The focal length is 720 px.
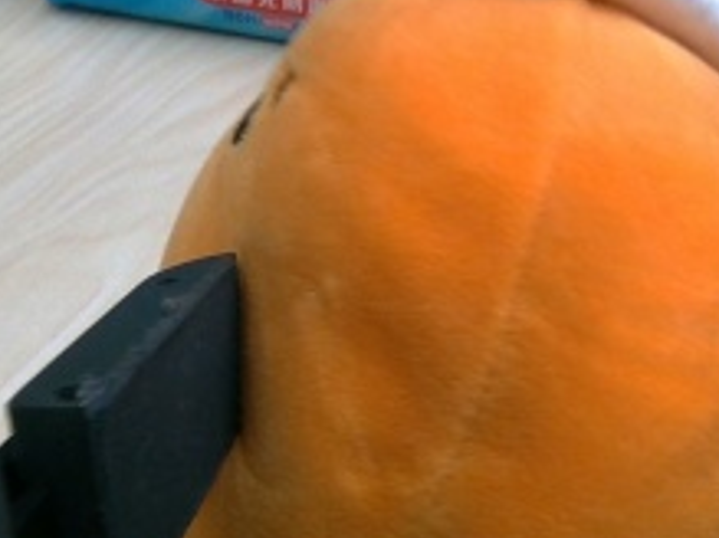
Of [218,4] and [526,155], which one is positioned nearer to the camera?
[526,155]

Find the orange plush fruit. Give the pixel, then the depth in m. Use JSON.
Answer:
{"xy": [503, 329], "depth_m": 0.071}

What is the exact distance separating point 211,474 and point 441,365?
31mm

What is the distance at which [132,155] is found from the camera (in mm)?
255

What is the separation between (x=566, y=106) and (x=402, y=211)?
0.026 meters

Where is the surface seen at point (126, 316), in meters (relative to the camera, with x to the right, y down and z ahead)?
(-0.024, 0.005, 0.081)

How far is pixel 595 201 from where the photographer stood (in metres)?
0.069

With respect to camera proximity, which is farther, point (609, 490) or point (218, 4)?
point (218, 4)

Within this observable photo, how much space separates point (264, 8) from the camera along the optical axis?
0.286 meters

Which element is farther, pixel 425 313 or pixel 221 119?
pixel 221 119

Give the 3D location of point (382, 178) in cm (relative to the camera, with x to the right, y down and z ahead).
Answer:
(0.3, -1.1, 8.6)

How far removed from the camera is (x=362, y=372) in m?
0.078

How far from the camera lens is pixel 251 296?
0.089m

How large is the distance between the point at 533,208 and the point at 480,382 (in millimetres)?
18

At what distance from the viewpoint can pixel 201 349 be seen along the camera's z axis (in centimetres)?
8.3

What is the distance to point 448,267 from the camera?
0.072 m

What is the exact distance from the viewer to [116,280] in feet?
0.724

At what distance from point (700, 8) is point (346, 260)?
2.39 inches
